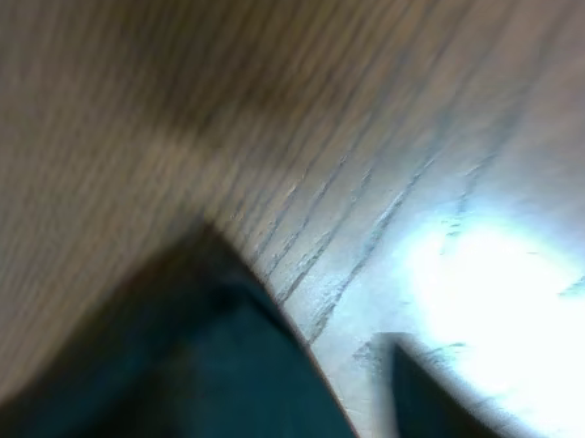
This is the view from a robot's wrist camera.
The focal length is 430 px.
Operator: Assess if the surface at column 132, row 30 is at a larger distance from the camera than the surface at column 246, row 302. Return a boolean.
Robot: false
Operator: Range to the surface at column 67, row 145? Reply in plain English.
Robot: 141 millimeters, roughly.
Operator: please estimate depth for the surface at column 126, row 149
Reply in plain English.
Robot: Looks like 139 millimeters.
Operator: depth from camera for the surface at column 37, row 307
Reply in plain English.
Robot: Approximately 168 millimeters.
Operator: quick q: the surface at column 258, row 303 under 300 millimeters from the cam? Return a boolean.
Robot: true
